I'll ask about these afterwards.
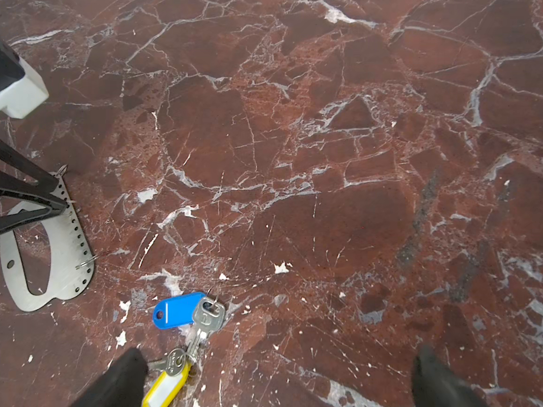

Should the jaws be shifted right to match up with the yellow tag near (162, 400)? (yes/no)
No

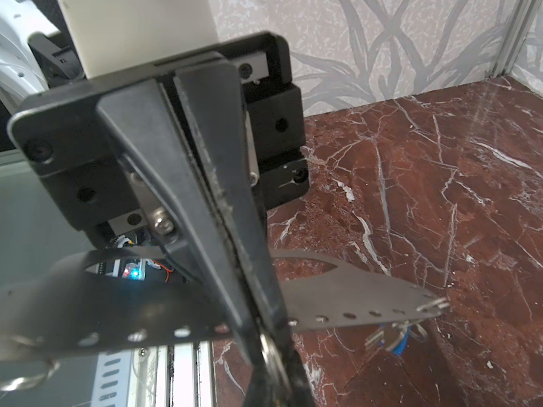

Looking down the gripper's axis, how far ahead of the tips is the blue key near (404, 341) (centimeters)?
17.7

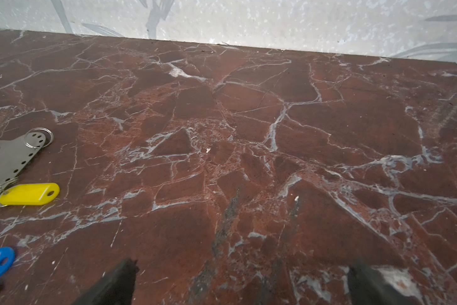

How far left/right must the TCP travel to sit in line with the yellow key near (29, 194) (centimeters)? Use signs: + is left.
19.0

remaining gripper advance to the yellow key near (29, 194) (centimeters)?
9.6

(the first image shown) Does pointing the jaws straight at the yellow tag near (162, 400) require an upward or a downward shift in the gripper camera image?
down

